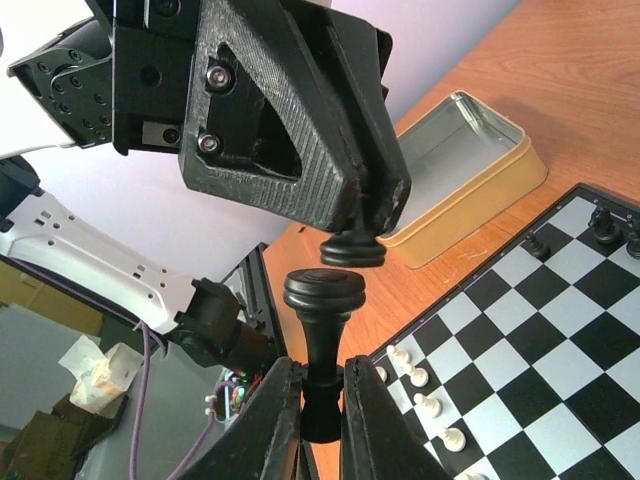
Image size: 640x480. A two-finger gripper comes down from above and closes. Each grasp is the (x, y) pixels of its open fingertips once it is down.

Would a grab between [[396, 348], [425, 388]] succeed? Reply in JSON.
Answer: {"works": true}

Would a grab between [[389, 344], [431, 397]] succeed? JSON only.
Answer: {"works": true}

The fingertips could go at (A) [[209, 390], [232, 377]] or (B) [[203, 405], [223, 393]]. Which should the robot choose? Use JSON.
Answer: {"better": "B", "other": "misses"}

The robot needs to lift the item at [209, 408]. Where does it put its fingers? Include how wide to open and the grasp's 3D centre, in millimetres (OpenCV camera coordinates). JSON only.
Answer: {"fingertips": [[204, 420], [222, 407]], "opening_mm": 40, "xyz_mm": [-148, 246, 544]}

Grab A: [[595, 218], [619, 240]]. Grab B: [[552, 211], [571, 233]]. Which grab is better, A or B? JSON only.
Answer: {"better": "A", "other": "misses"}

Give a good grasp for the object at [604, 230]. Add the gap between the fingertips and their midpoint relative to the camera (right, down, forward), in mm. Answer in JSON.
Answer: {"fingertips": [[579, 245], [634, 214]], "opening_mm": 42, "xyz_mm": [219, -6, 296]}

